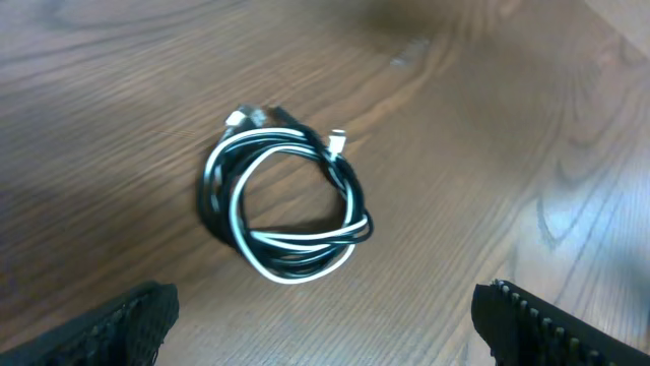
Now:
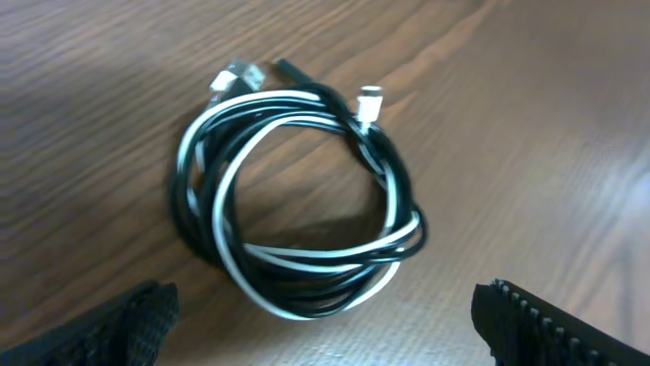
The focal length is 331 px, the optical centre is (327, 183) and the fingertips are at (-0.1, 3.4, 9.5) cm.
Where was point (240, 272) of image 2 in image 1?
[247, 247]
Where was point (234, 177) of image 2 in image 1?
[243, 185]
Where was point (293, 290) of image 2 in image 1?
[281, 262]
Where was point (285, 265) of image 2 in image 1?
[277, 245]
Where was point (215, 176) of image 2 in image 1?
[230, 184]
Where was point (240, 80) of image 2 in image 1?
[248, 119]
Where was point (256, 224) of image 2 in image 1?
[256, 218]
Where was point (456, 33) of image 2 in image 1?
[403, 92]
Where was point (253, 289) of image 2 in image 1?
[255, 259]
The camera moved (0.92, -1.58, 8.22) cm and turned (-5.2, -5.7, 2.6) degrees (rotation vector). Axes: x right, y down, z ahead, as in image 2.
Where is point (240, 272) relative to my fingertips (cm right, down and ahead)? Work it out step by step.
Match in image 1: (247, 247)
Lens distortion: small
Corrected for the turn = (247, 247) rotated by (5.2, 5.7, -2.6) degrees = (284, 218)
Shift in y = 218 - 272 = -54 px
Pixels from centre = 218 - 183 = 35 px
Depth = (focal length * move down - pixels from centre * move ahead) / shift = (331 * (-1.58) - 35 * 8.22) / (-54) = (-522.98 - 287.7) / (-54) = -810.68 / (-54) = 15.0 cm
Right of the camera = (x - centre x) * depth / focal length = (240 - 327) * 15.0 / 331 = -3.9 cm
Down from the camera = (y - centre y) * depth / focal length = (272 - 183) * 15.0 / 331 = 4.0 cm
Offset = (right, down, depth) - fingertips = (-3.9, 4.0, 15.0) - (-0.1, 3.4, 9.5) = (-3.8, 0.6, 5.5) cm
Between the fingers? no
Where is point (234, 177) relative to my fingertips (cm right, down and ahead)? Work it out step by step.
Match in image 1: (243, 185)
Lens distortion: small
Corrected for the turn = (243, 185) rotated by (5.2, 5.7, -2.6) degrees = (277, 158)
Shift in x = 277 - 234 = 43 px
Pixels from centre = 277 - 327 = -50 px
Depth = (focal length * move right - pixels from centre * move ahead) / shift = (331 * 0.92 - (-50) * 8.22) / 43 = (304.52 - (-411)) / 43 = 715.52 / 43 = 16.6 cm
Right of the camera = (x - centre x) * depth / focal length = (234 - 327) * 16.6 / 331 = -4.7 cm
Down from the camera = (y - centre y) * depth / focal length = (177 - 183) * 16.6 / 331 = -0.3 cm
Offset = (right, down, depth) - fingertips = (-4.7, -0.3, 16.6) - (-0.1, 3.4, 9.5) = (-4.6, -3.7, 7.1) cm
Between the fingers? no
